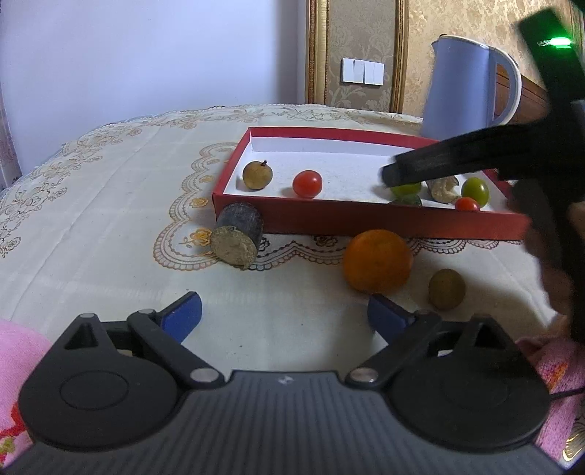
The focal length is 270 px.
After trading the spots of the brown fruit located at (256, 175) and the blue kettle, which way would the blue kettle have moved in the picture, left or right?
a) left
b) right
Answer:
a) left
Suppose the wrist-camera picture is spun 180 degrees. Of the green tomato located at (474, 188) or the blue kettle, which ends up closer to the image's bottom?
a) the blue kettle
b) the green tomato
Answer:
a) the blue kettle
Would it be correct to say the brown fruit located at (256, 175) sits farther from the lens than the blue kettle?
a) yes
b) no
Answer:
b) no
Which of the green tomato located at (474, 188) or the blue kettle could the wrist camera touch with a shorter straight move?
a) the green tomato
b) the blue kettle
Answer:
a) the green tomato
After a quarter turn clockwise, is the blue kettle below or above the brown fruit located at (256, 175)?
a) below
b) above
Answer:
a) below
If you covered the half of the photo that does show the green tomato located at (474, 188), which half would stay visible, right or left?
a) left
b) right
Answer:
a) left
